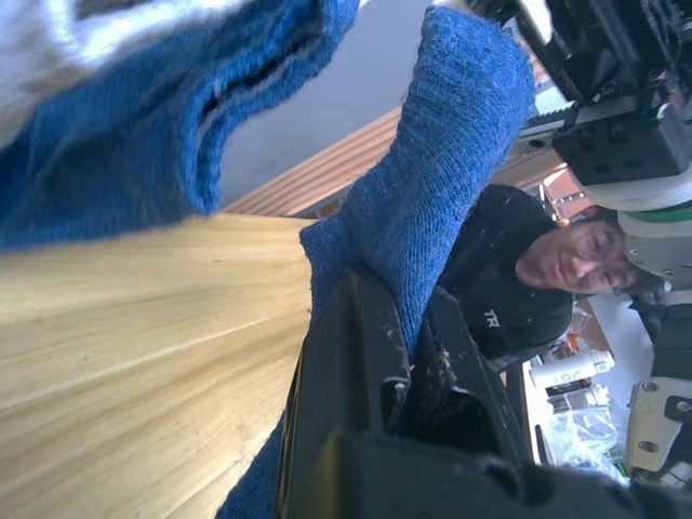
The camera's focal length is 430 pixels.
Q1. From where this photo was taken, how far away is the point at (334, 298)?
A1. 7.6 centimetres

Q2. From where this photo was taken, how far away is the point at (263, 239)?
A2. 47.4 centimetres

Q3. Which one is more in the foreground, the point at (80, 410) or the point at (424, 28)?
A3. The point at (424, 28)

Q4. Work out which of the point at (333, 314) and the point at (249, 278) is closer to the camera.
A4. The point at (333, 314)

Q5. What's the distance to the point at (475, 28) from the camera position?
A5. 8.4 centimetres

